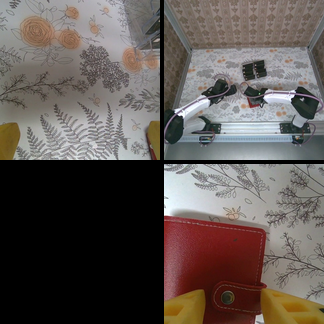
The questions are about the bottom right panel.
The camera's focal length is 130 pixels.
measured fingertip distance to the card holder seen at (210, 255) = 3.2 cm.
